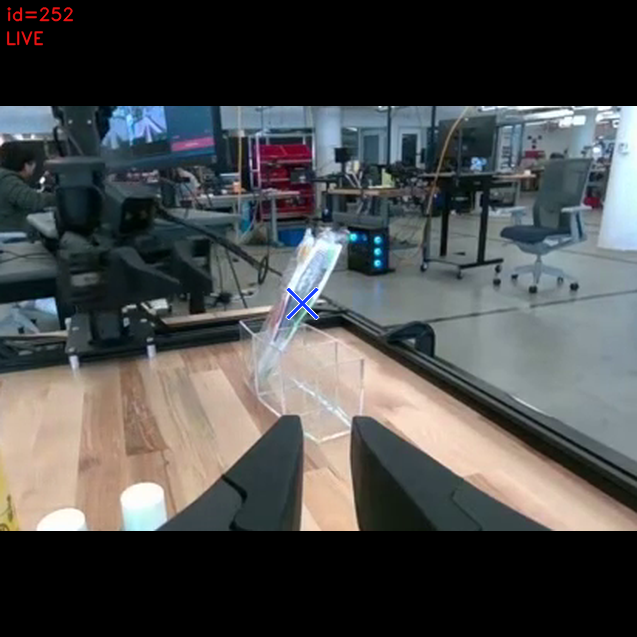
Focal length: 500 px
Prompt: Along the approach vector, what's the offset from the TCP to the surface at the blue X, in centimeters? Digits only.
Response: 42.8

